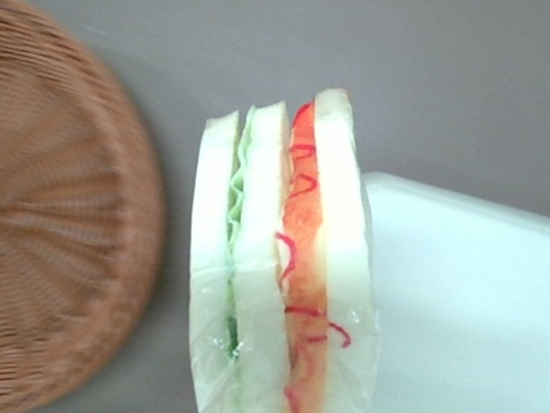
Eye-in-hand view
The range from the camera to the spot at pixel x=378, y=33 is forty centimetres.
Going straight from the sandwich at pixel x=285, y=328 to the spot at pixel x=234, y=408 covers two centimetres.
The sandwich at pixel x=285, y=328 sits twelve centimetres from the camera.
